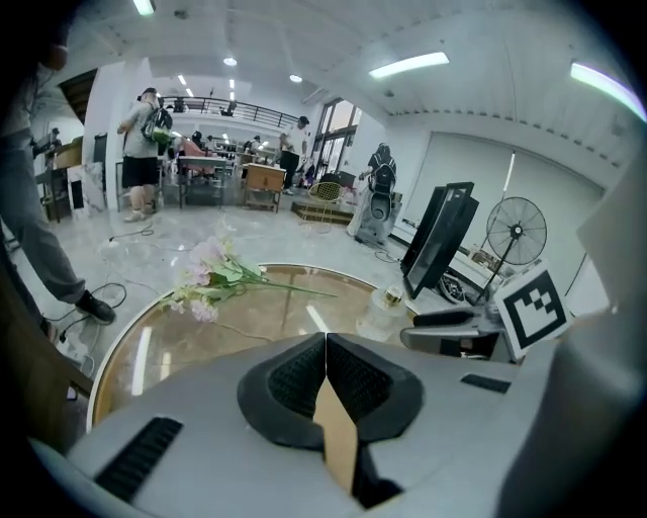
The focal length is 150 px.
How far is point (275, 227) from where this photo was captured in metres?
1.939

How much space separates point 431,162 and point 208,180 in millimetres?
4362

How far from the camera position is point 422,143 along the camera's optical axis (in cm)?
241.6

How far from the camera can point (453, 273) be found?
220.1cm

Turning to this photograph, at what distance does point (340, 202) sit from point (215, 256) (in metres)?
3.665

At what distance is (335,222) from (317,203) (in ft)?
1.900

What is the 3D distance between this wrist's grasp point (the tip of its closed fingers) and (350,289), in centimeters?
30.8

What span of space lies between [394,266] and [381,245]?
0.784 meters

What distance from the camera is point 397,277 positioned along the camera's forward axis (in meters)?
1.531

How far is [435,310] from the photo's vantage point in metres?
1.149

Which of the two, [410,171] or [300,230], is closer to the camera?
[300,230]

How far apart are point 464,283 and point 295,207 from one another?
10.959 ft

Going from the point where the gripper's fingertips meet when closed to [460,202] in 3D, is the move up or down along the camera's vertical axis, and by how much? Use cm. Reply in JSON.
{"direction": "up", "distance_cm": 45.1}

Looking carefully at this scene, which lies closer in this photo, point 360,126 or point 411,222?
point 411,222

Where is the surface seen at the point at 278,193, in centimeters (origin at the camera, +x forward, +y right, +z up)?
(253.6, -82.4, 113.5)

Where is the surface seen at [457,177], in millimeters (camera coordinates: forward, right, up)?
(2149, 2520, 1519)

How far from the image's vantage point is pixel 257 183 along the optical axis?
218.6 cm

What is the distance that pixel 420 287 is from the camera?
3.759 feet

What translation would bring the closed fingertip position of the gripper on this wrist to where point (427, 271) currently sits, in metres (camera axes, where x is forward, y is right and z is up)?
(0.991, 0.823, -0.063)

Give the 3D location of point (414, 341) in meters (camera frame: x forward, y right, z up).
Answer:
(0.144, 0.102, -0.095)

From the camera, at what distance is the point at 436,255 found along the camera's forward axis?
3.407 ft

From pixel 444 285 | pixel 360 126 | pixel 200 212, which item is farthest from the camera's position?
pixel 360 126

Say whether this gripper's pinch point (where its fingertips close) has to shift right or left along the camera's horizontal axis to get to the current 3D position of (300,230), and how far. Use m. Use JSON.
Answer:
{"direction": "left", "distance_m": 0.341}

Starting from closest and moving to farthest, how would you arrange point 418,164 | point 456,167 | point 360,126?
1. point 456,167
2. point 418,164
3. point 360,126

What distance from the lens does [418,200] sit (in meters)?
2.831

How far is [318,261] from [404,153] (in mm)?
3292

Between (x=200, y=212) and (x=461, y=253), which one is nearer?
(x=200, y=212)
